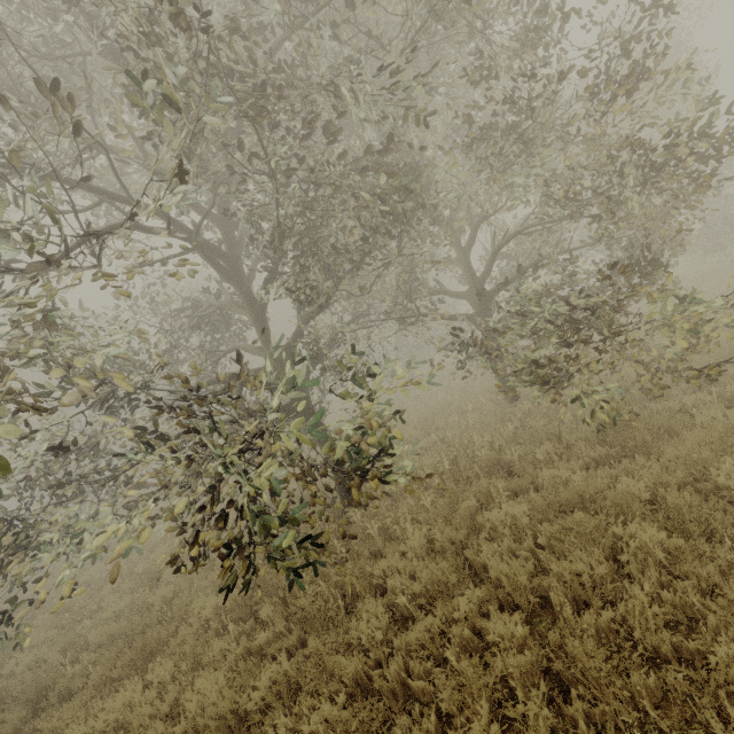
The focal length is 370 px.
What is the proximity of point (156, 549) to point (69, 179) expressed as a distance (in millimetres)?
11912

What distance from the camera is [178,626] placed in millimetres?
7191

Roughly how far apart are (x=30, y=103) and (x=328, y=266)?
5.97 m

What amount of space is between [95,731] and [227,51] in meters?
9.29

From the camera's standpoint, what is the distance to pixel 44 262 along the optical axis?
4164 mm

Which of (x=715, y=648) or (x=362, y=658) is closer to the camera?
(x=715, y=648)

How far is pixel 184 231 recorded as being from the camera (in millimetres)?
7586

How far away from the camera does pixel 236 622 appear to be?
6730mm

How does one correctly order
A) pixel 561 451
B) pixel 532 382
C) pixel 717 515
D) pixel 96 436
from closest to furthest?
1. pixel 717 515
2. pixel 532 382
3. pixel 561 451
4. pixel 96 436

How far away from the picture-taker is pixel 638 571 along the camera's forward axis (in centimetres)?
408

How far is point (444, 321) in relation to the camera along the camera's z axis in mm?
25172

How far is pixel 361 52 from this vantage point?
4.02m

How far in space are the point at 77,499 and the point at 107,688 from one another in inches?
127

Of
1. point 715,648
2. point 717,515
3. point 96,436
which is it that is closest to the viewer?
point 715,648

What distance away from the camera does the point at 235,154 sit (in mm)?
8562

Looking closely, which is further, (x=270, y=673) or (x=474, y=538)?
(x=474, y=538)

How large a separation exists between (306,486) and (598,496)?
4252 millimetres

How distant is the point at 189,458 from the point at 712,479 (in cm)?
678

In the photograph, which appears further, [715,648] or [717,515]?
[717,515]

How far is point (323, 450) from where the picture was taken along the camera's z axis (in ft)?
14.5

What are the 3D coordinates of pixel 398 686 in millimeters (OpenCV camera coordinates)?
(343, 3478, 3996)

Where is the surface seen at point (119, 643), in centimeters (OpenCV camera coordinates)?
(-494, 553, 733)

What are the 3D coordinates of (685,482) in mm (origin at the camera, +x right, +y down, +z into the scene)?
(4468, 1618, 5152)
